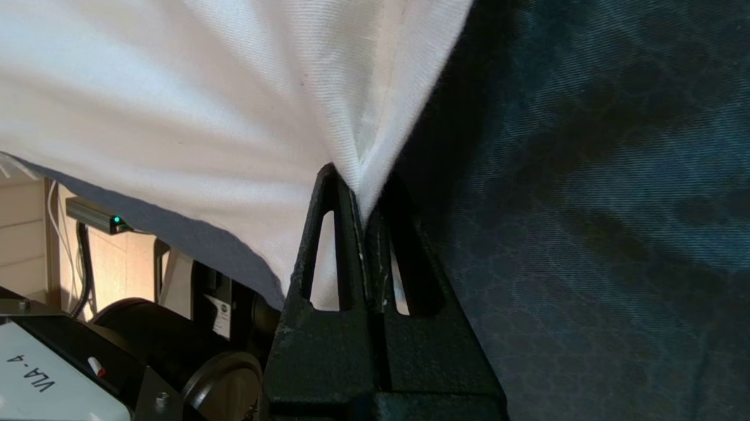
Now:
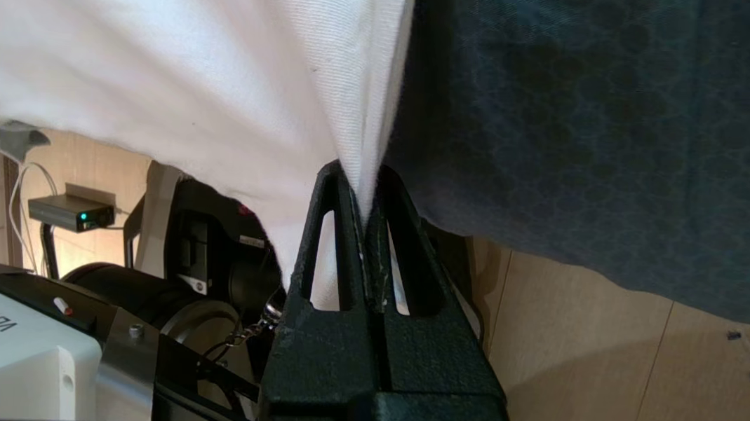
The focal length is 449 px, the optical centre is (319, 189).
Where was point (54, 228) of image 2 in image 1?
[89, 226]
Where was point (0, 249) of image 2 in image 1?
[38, 241]
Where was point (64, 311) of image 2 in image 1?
[97, 372]
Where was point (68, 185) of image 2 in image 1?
hidden
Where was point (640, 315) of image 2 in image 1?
hidden
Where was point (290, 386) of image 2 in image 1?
on the gripper
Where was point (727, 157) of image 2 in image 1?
out of view
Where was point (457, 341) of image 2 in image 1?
on the gripper
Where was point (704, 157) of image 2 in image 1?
out of view
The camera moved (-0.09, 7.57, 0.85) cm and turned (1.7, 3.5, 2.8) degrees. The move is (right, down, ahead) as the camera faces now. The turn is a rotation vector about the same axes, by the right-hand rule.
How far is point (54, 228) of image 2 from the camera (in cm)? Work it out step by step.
In image 1: (89, 226)
Lens distortion: small
Without the rotation = (89, 226) rotated by (-1.7, -3.5, -2.8) degrees = (55, 253)
Disparity in y = 253 - 228 = 25 px
Pixels from centre = 253 - 189 = 64 px
Depth = (focal length * move down - pixels from centre * move ahead) / disparity = (449 * 7.57 - 64 * 0.85) / 25 = (3398.93 - 54.4) / 25 = 3344.53 / 25 = 133.8 cm
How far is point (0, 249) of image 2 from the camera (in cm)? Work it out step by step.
In image 1: (38, 241)
Lens distortion: small
Without the rotation = (38, 241) rotated by (-1.7, -3.5, -2.8) degrees = (0, 272)
Disparity in y = 272 - 249 = 23 px
Pixels from centre = 272 - 189 = 83 px
Depth = (focal length * move down - pixels from centre * move ahead) / disparity = (449 * 7.57 - 83 * 0.85) / 23 = (3398.93 - 70.55) / 23 = 3328.38 / 23 = 144.7 cm
